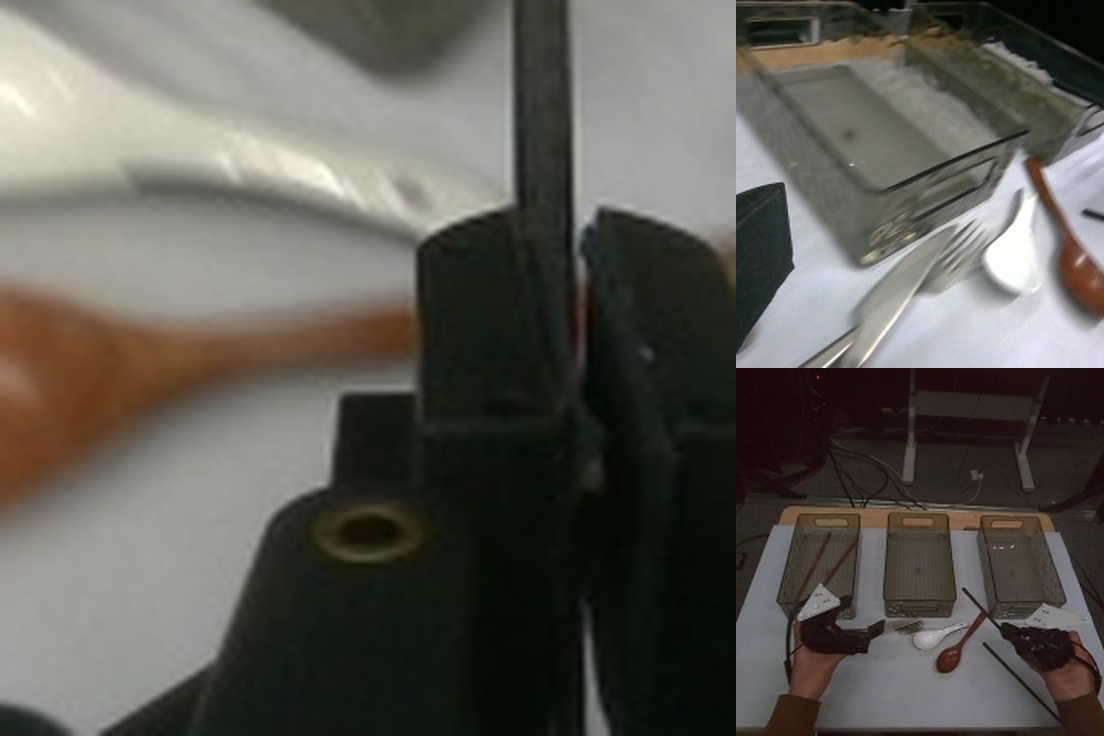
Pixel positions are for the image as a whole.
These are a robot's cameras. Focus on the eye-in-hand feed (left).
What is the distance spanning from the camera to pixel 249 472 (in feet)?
0.703

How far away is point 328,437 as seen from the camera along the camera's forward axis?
8.52 inches

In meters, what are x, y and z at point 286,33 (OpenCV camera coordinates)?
(-0.016, -0.067, 0.257)

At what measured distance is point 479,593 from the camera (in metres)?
0.071

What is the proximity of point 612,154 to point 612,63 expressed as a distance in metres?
0.023

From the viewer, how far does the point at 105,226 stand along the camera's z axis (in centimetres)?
23.7

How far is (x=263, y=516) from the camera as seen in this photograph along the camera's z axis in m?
0.210

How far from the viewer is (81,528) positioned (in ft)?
0.691

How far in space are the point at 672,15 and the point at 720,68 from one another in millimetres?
16

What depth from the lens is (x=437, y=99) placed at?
0.250 m

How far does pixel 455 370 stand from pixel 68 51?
18.0 centimetres

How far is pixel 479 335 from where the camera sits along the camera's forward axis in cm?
8.7

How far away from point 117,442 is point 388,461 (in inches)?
5.47

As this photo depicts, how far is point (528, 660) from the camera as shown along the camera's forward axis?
0.261ft

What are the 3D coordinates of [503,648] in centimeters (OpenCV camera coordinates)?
(0.8, 1.7, 8.0)

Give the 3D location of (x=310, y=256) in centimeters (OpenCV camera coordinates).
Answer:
(-1.0, -2.0, 23.4)

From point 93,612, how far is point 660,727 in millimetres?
138

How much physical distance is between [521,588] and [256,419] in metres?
0.142
